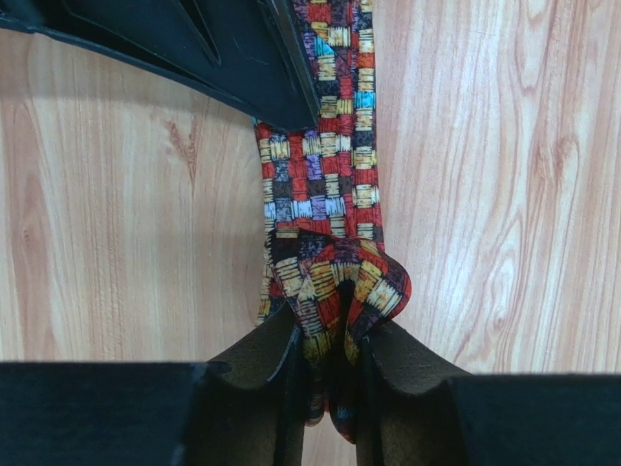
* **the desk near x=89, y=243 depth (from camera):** 172 mm.
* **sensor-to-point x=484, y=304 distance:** 168 mm.
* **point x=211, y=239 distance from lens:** 170 mm.
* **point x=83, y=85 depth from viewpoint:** 162 mm.
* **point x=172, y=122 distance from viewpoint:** 163 mm.
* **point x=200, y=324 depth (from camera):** 176 mm.
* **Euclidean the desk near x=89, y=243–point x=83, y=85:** 61 mm.
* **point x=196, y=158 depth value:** 165 mm.
